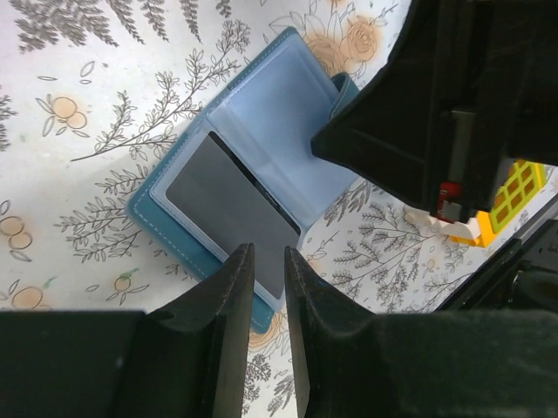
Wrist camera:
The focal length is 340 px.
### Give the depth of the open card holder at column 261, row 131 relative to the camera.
0.197 m

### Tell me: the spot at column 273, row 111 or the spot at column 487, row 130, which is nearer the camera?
the spot at column 487, row 130

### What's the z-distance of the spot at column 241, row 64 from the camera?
0.200 m

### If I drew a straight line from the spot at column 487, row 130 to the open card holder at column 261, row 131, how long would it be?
0.117 m

